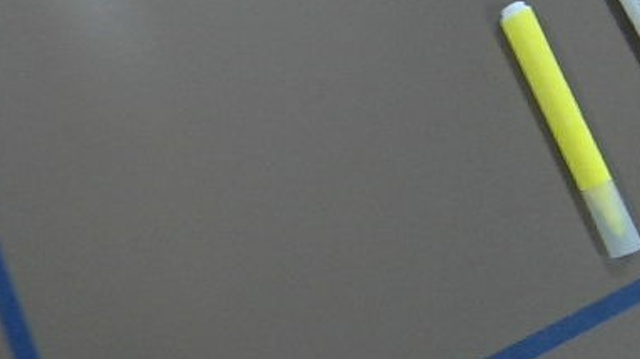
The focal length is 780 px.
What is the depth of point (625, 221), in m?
0.377
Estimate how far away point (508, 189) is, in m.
0.377
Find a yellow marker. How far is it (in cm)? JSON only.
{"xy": [615, 227], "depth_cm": 37.6}
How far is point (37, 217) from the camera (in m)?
0.347
